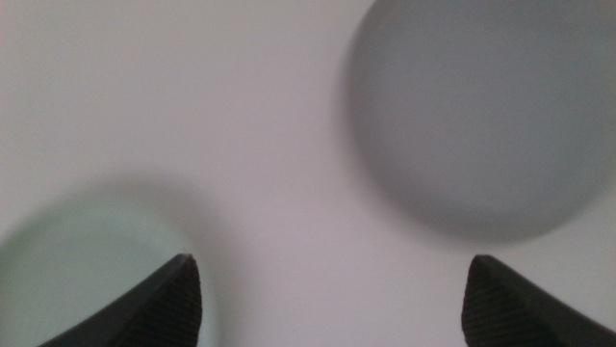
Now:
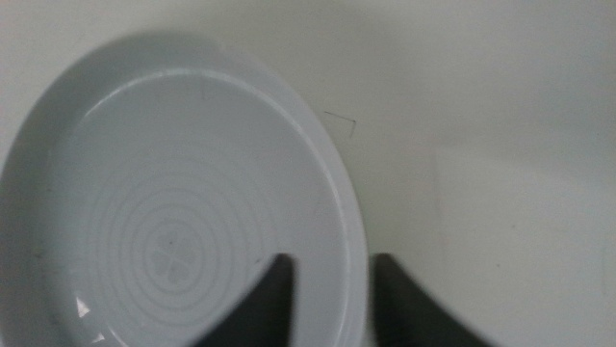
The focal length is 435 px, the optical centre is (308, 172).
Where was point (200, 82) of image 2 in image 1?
[87, 218]
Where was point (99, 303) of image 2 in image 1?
out of view
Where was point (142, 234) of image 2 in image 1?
[57, 329]
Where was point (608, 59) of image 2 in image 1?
[315, 172]
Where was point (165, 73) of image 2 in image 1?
[61, 216]
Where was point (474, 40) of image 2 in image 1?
[248, 171]
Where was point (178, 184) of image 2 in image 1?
[79, 288]
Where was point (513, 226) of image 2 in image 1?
[286, 270]
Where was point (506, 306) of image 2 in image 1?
[291, 317]
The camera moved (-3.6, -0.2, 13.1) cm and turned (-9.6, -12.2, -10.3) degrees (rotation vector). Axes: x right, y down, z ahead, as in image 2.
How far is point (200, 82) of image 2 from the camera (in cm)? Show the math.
Match in image 1: (87, 218)
Lens distortion: small
With the camera's turn undone = (87, 218) rotated by (9.6, 12.2, 10.3) degrees = (195, 115)
Disparity in y = 115 − 82 = 33 px
Pixels from centre = 115 − 172 = -57 px
Depth = (focal length × move down − pixels from centre × move ahead) / disparity = (435 × (-0.2) − (-57) × 13.1) / 33 = (-87 − (-746.7)) / 33 = 659.7 / 33 = 20.0 cm
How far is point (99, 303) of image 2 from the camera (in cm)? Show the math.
Match in image 1: out of view, so can't triangulate
Estimated depth ≈ 21.1 cm
